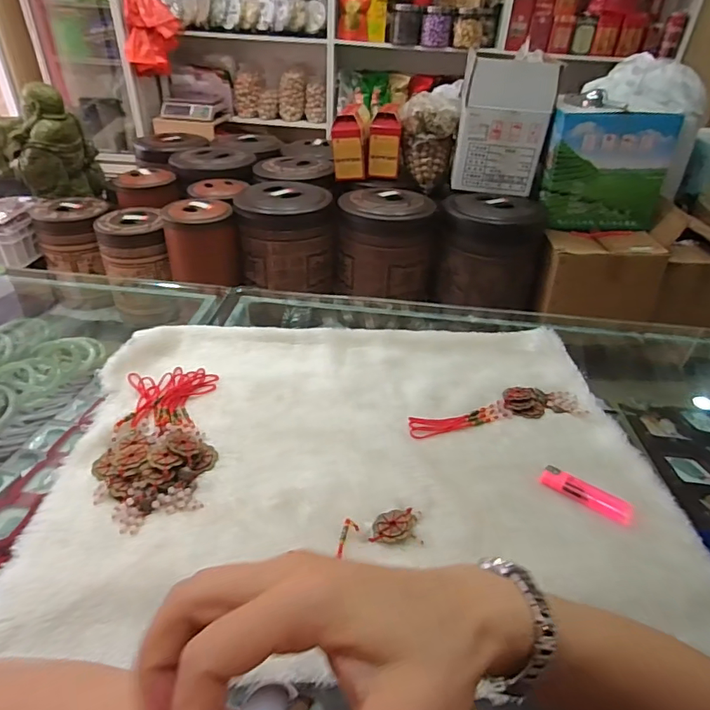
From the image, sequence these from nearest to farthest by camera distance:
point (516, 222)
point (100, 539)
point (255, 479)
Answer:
point (100, 539), point (255, 479), point (516, 222)

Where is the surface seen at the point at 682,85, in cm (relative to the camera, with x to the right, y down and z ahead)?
(115.8, -95.4, 172.1)

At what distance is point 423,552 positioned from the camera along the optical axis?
40.8 centimetres

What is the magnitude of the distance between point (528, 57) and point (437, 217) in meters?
0.634

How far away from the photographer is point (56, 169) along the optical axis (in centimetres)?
215.9

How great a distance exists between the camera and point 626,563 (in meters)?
0.418

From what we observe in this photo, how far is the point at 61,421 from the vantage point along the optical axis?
0.679 metres

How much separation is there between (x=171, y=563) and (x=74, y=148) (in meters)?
2.410

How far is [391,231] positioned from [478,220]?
32.5 cm

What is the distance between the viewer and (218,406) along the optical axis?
0.536m

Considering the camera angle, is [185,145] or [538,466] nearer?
[538,466]

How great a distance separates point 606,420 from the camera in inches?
21.13

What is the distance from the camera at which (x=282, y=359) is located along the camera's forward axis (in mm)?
608

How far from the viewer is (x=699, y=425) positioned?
2.418ft

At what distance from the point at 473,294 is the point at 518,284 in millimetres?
169

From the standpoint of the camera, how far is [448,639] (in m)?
0.186

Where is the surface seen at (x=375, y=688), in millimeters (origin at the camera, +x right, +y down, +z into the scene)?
(7, 114, 166)

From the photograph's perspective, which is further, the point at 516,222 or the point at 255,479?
the point at 516,222

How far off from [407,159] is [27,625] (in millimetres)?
2007

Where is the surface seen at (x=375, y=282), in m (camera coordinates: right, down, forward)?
(0.081, -0.286, 1.912)

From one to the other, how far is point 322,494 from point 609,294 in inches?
62.06

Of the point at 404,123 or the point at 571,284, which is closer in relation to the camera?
the point at 571,284

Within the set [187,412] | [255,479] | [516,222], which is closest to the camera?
[255,479]
